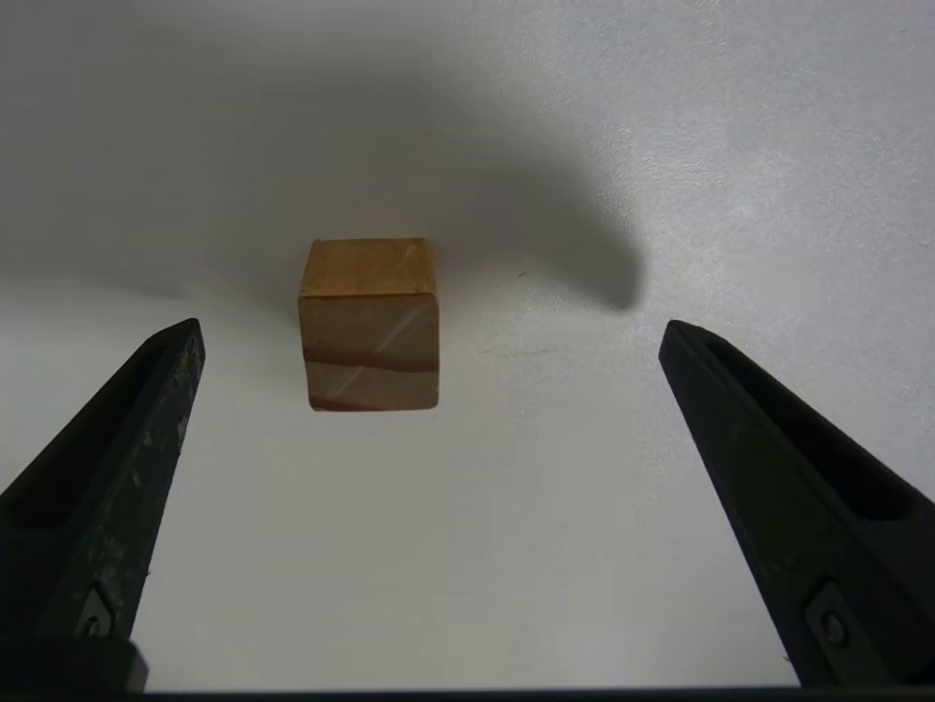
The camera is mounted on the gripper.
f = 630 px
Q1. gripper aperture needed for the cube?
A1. The cube measures 2.5 centimetres across.

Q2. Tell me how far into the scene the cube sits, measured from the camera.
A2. The camera is separated from the cube by 11.3 centimetres.

